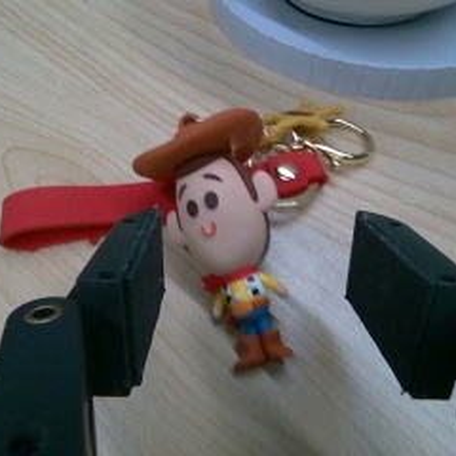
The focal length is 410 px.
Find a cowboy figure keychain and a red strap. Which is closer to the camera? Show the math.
Cowboy figure keychain: pixel (225, 228), depth ≈ 10.8 cm
Red strap: pixel (71, 211), depth ≈ 13.6 cm
Depths: 10.8 < 13.6
Closer: cowboy figure keychain
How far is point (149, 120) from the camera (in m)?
0.17
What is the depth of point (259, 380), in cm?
11.2
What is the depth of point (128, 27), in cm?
19.7
